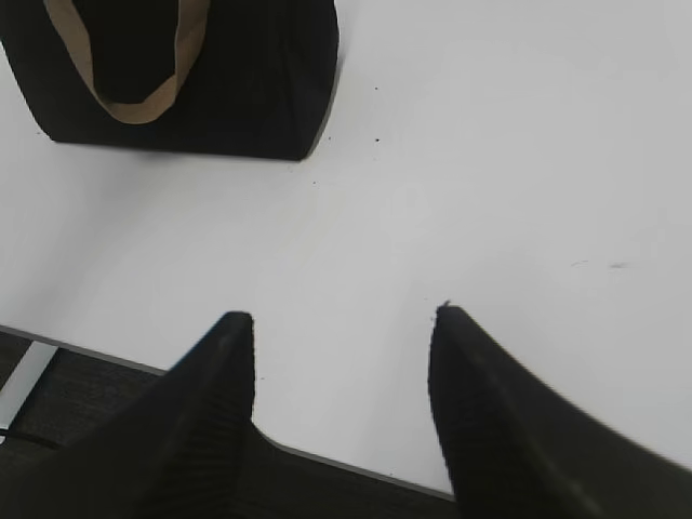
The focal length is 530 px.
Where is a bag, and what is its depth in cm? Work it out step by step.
Location: (205, 76)
Edge pixels: (17, 80), (333, 80)
Span in pixels = 333 − 17 = 316 px
Actual span ≈ 27.6 cm
Depth = focal length × actual span / span in pixels = 530 × 27.6 / 316 = 46.3 cm
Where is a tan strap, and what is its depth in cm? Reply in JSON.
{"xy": [66, 18], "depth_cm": 41.5}
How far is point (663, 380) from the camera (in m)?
0.320
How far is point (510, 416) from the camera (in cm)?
7.7
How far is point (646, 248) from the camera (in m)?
0.380
